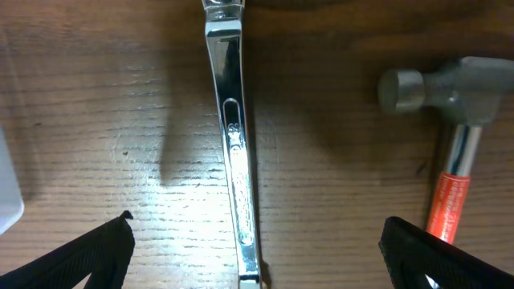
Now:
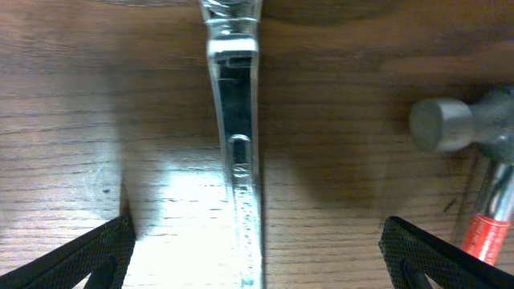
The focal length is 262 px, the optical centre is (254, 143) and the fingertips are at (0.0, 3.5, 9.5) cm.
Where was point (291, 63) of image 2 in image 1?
[276, 42]
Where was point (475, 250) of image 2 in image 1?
[441, 206]
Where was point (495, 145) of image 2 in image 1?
[449, 107]
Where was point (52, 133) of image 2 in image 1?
[84, 104]
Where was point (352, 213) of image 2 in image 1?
[334, 175]
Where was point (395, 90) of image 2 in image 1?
[365, 63]
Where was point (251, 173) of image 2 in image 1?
[242, 134]
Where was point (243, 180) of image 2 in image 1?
[236, 140]
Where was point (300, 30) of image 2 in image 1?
[282, 14]
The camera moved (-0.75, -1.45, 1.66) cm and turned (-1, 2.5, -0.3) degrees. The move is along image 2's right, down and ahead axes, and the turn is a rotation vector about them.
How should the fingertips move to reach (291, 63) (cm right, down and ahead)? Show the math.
Match in image 1: (276, 42)
Lens distortion: small
Corrected for the turn = (276, 42) rotated by (1, -2.5, 0.3) degrees = (265, 37)
Disparity in x = 265 − 291 = -26 px
Pixels from centre = 265 − 254 = 11 px
Depth = (focal length × move right − pixels from centre × move ahead) ÷ disparity = (262 × (-0.75) − 11 × 1.66) ÷ (-26) = (-196.5 − 18.26) ÷ (-26) = -214.76 ÷ (-26) = 8.3 cm
Right of the camera = (x − centre x) × depth ÷ focal length = (291 − 254) × 8.3 ÷ 262 = 1.2 cm
Down from the camera = (y − centre y) × depth ÷ focal length = (63 − 143) × 8.3 ÷ 262 = -2.5 cm
From the fingertips = (right, down, depth) − fingertips = (1.2, -2.5, 8.3) − (0.0, 3.5, 9.5) = (1.2, -6.0, -1.2) cm
Would the fingertips close on that exact spot? no
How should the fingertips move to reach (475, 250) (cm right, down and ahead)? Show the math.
Match in image 1: (441, 206)
Lens distortion: small
Corrected for the turn = (441, 206) rotated by (1, -2.5, 0.3) degrees = (423, 200)
Disparity in x = 423 − 475 = -52 px
Pixels from centre = 423 − 254 = 169 px
Depth = (focal length × move right − pixels from centre × move ahead) ÷ disparity = (262 × (-0.75) − 169 × 1.66) ÷ (-52) = (-196.5 − 280.54) ÷ (-52) = -477.04 ÷ (-52) = 9.2 cm
Right of the camera = (x − centre x) × depth ÷ focal length = (475 − 254) × 9.2 ÷ 262 = 7.8 cm
Down from the camera = (y − centre y) × depth ÷ focal length = (250 − 143) × 9.2 ÷ 262 = 3.8 cm
From the fingertips = (right, down, depth) − fingertips = (7.8, 3.8, 9.2) − (0.0, 3.5, 9.5) = (7.8, 0.3, -0.3) cm
Would the fingertips close on that exact spot? no
